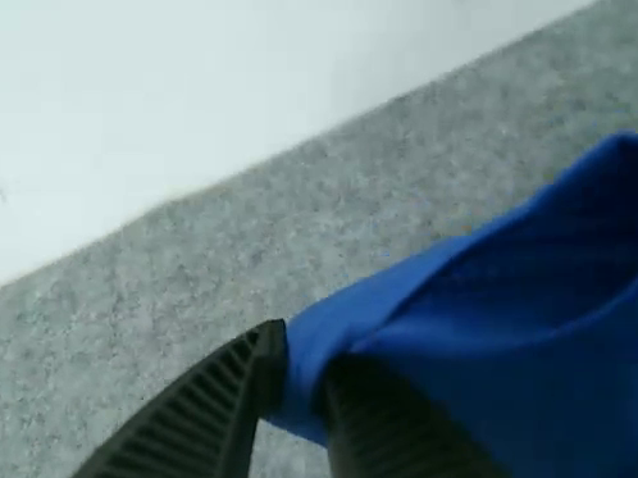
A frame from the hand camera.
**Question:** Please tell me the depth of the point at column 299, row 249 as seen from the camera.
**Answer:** Close to 10.2 in.

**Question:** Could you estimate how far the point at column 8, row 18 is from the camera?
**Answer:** 9.1 in or so.

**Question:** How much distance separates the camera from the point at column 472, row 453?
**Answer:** About 3.5 in from the camera.

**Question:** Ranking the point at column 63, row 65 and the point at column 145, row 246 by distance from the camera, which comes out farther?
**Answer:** That would be the point at column 145, row 246.

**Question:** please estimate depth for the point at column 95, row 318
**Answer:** Somewhere near 11.3 in.

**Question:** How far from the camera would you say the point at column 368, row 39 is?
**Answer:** It's about 10.7 in away.

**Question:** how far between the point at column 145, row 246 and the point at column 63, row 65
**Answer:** Close to 3.7 in.

